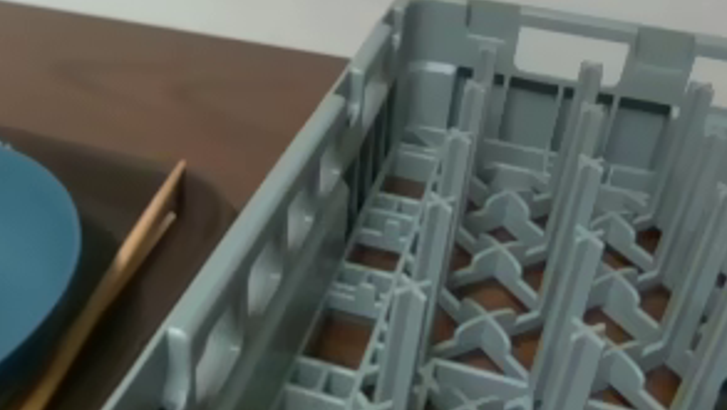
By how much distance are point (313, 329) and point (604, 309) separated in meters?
0.139

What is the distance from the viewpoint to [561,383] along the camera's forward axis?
253 millimetres

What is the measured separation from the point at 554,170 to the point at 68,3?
0.429 meters

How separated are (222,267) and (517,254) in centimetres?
20.0

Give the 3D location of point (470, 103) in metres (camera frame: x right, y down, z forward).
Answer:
(0.060, -0.059, 0.464)

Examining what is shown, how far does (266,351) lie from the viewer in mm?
287

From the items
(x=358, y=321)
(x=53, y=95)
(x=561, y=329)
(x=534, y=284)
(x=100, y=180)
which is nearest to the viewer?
(x=561, y=329)

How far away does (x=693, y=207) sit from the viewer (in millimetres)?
388

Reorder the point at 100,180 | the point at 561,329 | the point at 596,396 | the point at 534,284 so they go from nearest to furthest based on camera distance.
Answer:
the point at 561,329, the point at 596,396, the point at 534,284, the point at 100,180

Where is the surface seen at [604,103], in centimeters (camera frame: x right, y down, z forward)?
(13.8, -5.9, 47.6)

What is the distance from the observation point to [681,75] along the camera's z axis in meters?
0.462

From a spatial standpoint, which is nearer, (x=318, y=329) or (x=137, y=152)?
(x=318, y=329)

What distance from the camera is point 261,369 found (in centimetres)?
28.4

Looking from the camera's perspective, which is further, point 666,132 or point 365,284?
point 666,132

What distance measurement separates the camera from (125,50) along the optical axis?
1.968 ft

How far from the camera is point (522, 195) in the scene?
0.439 m

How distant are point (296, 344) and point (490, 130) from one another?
0.218 metres

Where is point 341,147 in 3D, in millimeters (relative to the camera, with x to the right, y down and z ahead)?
(-10, -25, 353)

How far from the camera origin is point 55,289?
311mm

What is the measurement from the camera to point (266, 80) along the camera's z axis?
582mm

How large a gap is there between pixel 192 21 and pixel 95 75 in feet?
0.359

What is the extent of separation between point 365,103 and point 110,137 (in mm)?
187

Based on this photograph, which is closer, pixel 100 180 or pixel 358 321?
pixel 358 321
